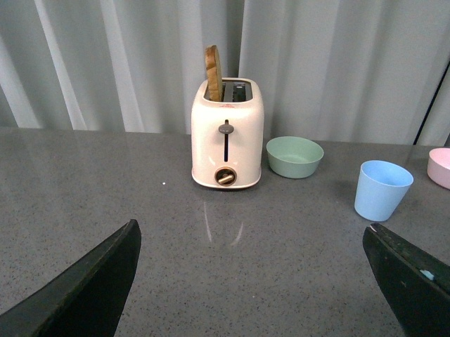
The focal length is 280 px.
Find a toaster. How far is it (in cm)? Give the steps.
Position in the image: (227, 128)
Endpoints: (191, 133), (262, 133)
Apparent size = 262 - 191 = 71 px
Physical size ~ 12.2 cm
Depth = focal length * physical size / apparent size = 280 * 12.2 / 71 = 48.1 cm
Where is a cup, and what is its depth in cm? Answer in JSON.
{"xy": [374, 189], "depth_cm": 44.1}
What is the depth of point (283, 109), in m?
0.716
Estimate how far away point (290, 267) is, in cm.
38.6
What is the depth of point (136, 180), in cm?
57.0
